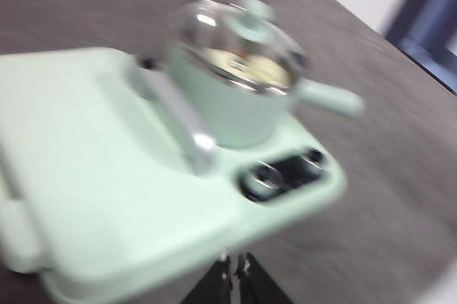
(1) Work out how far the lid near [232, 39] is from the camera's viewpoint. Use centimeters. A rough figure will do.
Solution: 40 cm.
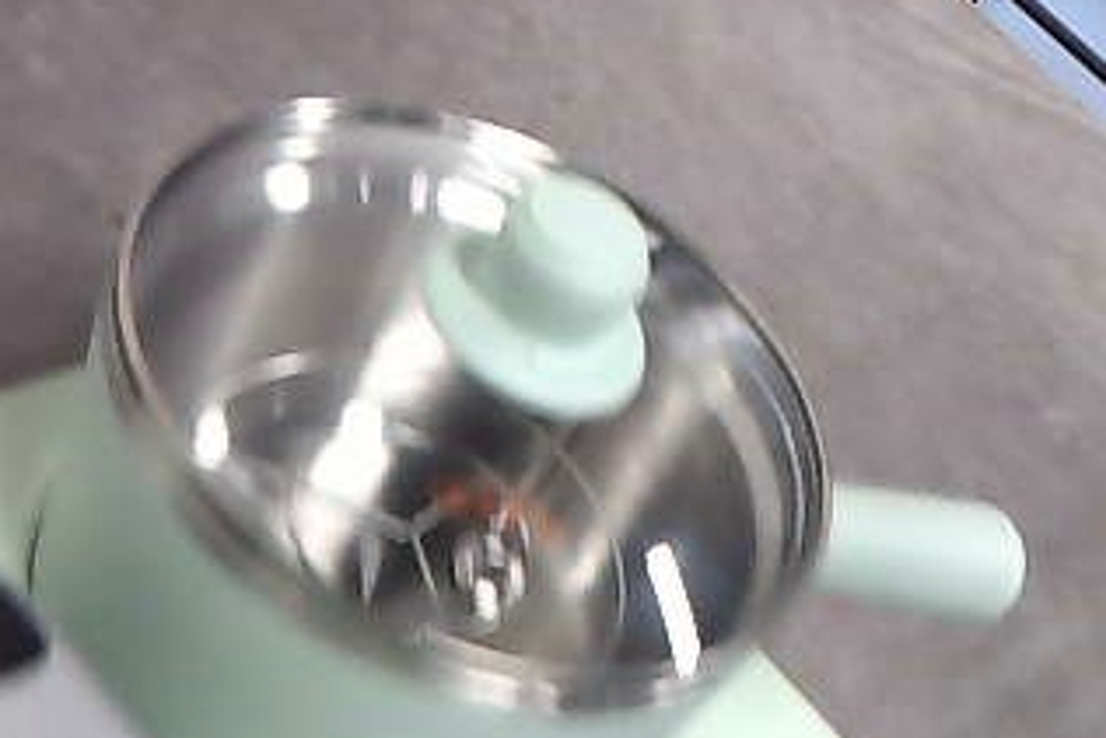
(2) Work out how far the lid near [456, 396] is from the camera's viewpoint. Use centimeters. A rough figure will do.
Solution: 31 cm.
